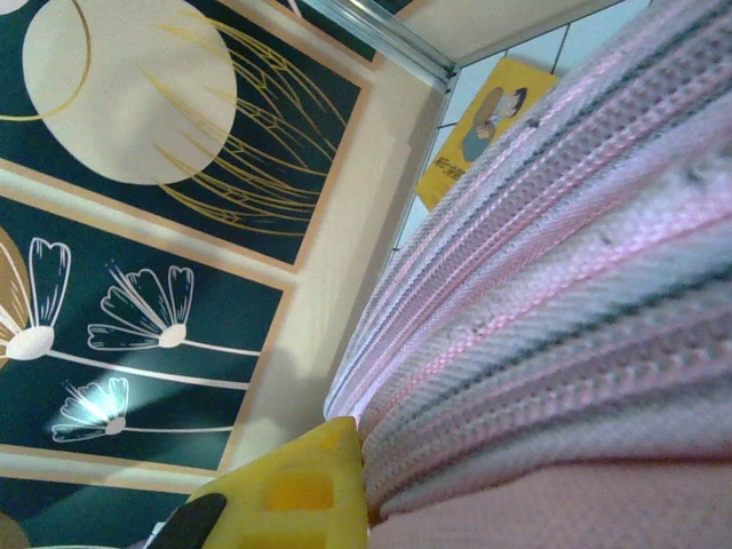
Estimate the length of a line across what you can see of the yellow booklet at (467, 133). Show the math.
Physical span ~ 20.9 cm
Edge pixels: (418, 183), (531, 68)
Span in pixels = sqrt((531 - 418)**2 + (183 - 68)**2) = 161 px
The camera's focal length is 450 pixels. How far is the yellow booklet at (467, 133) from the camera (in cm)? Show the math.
Depth = focal length * physical span / span in pixels = 450 * 20.9 / 161 = 58.4 cm
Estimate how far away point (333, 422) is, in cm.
8.8
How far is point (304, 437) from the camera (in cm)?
8.2
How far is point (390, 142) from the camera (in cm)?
75.9
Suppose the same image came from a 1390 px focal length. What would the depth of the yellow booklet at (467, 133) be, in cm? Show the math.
Depth = focal length * physical span / span in pixels = 1390 * 20.9 / 161 = 180.4 cm
